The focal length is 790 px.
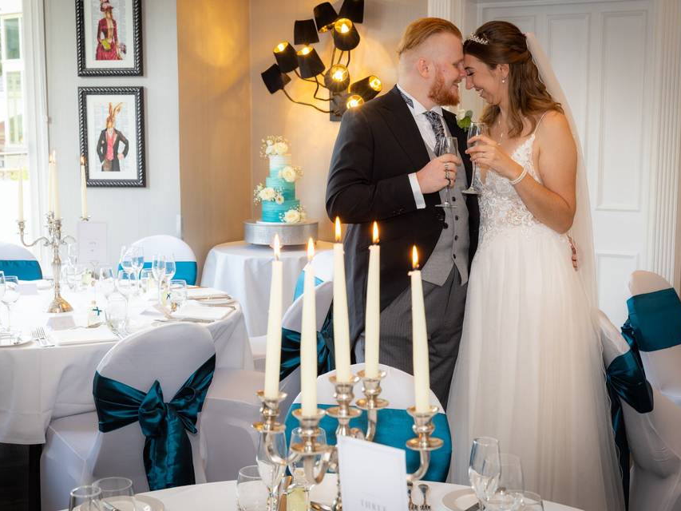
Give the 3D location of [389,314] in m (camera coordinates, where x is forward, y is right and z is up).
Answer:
(2.73, 0.17, -0.20)

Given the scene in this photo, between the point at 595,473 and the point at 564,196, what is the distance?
0.94 meters

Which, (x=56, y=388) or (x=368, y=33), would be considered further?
(x=368, y=33)

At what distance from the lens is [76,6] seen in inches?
197

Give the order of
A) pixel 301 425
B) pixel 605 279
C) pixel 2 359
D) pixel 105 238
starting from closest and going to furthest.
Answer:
1. pixel 301 425
2. pixel 2 359
3. pixel 105 238
4. pixel 605 279

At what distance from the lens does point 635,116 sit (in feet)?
16.9

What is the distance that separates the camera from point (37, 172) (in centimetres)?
522

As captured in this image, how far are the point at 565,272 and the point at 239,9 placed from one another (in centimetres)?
390

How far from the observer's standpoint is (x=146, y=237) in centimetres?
476

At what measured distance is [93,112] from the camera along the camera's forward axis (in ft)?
16.7

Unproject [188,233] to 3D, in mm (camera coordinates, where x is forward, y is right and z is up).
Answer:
(5241, -1006, 146)

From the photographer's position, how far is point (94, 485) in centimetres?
130

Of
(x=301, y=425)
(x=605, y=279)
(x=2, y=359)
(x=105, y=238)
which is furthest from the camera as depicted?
(x=605, y=279)

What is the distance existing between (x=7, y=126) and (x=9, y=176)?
0.33m

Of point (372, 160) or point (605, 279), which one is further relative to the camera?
point (605, 279)

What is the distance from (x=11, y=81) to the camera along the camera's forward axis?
16.9 feet

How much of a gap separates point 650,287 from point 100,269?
2220mm

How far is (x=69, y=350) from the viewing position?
2724 millimetres

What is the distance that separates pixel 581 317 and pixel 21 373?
1923 millimetres

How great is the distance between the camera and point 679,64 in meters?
4.84

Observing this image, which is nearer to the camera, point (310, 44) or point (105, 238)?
point (105, 238)

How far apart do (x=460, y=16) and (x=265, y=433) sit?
459cm

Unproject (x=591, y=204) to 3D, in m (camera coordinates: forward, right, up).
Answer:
(5.25, 1.66, 0.34)
